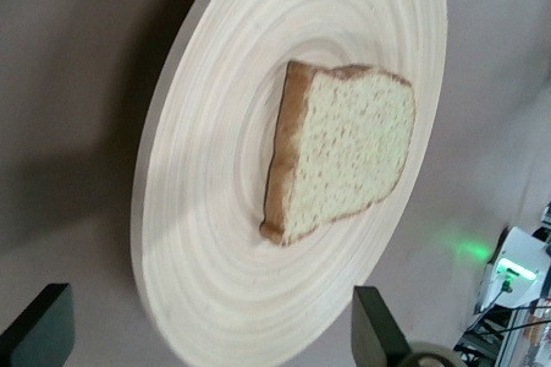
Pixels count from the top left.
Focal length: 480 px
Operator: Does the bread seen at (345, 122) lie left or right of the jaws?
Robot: right
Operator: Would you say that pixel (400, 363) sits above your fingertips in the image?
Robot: no
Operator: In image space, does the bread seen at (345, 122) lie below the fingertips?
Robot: no
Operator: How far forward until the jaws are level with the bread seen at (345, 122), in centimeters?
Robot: 16.0 cm
